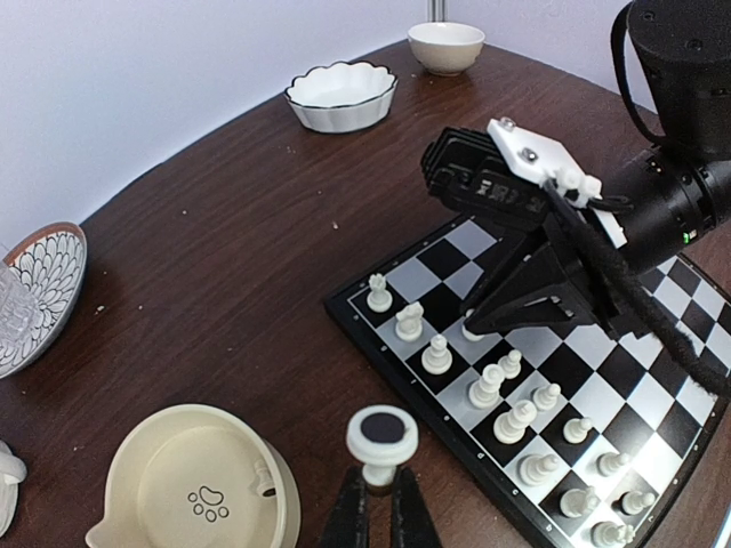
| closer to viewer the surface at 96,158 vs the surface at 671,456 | The surface at 671,456. |
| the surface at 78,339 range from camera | 29.7 cm. |
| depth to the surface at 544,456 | 20.0 cm. |
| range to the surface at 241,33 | 44.9 cm. |
